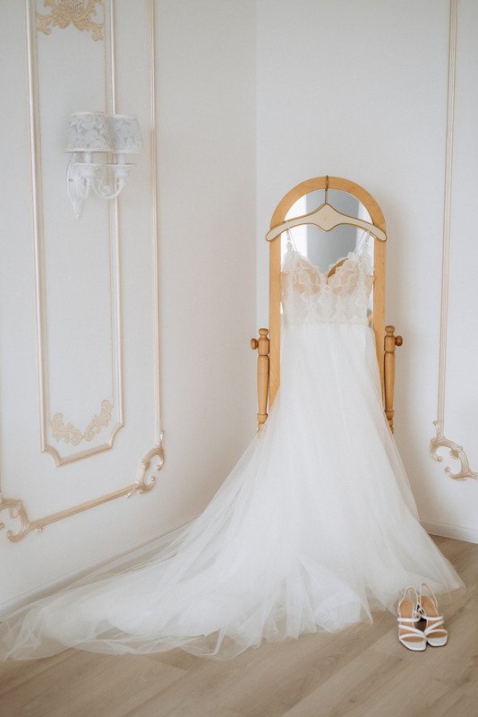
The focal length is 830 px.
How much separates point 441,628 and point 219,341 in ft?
5.69

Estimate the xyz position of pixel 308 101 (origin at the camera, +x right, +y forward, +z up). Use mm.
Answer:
(340, 4047, 1255)

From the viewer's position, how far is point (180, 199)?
372cm

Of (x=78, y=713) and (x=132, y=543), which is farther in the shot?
(x=132, y=543)

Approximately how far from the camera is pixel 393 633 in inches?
118

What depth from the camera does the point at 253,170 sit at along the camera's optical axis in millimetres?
4230

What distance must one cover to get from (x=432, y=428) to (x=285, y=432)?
839 millimetres

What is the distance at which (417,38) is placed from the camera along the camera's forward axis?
12.1 ft

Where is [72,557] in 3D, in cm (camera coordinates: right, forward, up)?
(-67, 334, -80)

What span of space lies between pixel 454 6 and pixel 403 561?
237cm

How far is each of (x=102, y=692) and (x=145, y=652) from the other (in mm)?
252

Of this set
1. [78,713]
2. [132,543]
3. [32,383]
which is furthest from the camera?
[132,543]

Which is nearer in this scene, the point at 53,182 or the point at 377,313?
the point at 53,182

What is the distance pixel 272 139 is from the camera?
4180mm

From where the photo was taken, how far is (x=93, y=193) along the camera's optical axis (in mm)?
3240

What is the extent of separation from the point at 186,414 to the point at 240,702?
1.56 m

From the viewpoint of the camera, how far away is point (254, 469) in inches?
136

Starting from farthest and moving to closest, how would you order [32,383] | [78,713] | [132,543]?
[132,543], [32,383], [78,713]

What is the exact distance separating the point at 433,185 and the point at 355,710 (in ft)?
7.50

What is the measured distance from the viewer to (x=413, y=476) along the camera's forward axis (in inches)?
157

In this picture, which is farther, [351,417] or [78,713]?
[351,417]

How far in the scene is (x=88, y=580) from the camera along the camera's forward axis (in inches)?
131

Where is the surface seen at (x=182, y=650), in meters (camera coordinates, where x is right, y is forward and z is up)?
(-0.20, 2.87, -1.01)
